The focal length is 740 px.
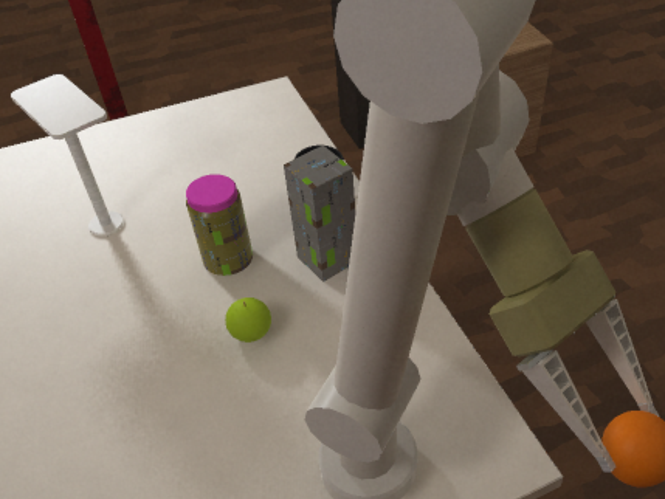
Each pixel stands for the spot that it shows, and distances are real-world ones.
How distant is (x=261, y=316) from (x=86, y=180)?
0.383 m

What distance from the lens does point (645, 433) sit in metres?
0.625

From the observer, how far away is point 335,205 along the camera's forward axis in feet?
3.593

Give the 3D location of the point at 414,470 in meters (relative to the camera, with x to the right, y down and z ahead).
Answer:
(0.104, 0.277, 0.912)

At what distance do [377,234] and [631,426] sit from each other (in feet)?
0.963

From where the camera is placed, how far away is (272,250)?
1.243 m

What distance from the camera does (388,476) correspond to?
35.54 inches

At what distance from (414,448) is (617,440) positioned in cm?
33.8

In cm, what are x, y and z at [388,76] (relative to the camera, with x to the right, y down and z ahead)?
(3.5, -10.5, 45.1)

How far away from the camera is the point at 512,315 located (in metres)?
0.629

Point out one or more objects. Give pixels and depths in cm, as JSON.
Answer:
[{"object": "box", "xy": [321, 211], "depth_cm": 108.4}, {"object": "jar", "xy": [219, 223], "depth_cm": 112.3}]

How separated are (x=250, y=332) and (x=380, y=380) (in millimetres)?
373

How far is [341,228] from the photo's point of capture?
113.5 cm

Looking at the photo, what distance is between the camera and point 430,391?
40.34 inches

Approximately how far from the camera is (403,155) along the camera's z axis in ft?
1.674
